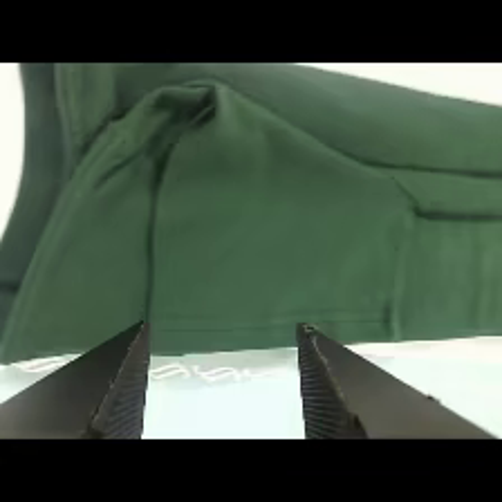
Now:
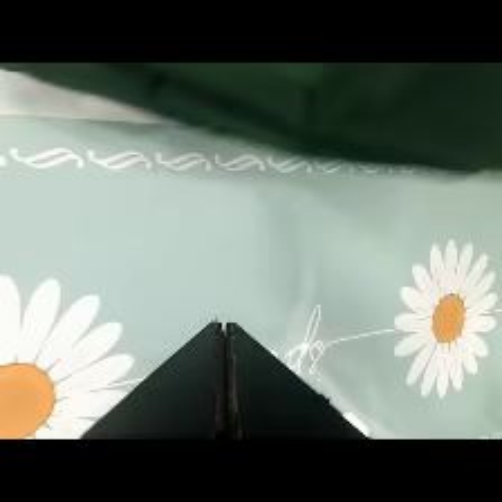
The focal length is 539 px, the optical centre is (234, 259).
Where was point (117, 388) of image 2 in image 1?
out of view
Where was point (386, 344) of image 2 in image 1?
out of view
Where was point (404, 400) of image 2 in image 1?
out of view
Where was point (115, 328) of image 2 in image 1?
out of view
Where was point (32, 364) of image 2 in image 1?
out of view
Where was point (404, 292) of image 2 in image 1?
out of view
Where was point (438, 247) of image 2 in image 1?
out of view
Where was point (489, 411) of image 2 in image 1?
out of view
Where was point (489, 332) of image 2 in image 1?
out of view
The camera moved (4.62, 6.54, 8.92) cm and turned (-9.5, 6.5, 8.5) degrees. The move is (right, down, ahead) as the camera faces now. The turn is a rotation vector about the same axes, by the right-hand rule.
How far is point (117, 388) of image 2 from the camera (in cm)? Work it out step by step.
Same point in image 1: out of view, so can't triangulate
Estimated depth ≈ 27.4 cm
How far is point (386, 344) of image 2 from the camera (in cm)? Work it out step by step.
Same point in image 1: out of view, so can't triangulate
Estimated depth ≈ 37.0 cm
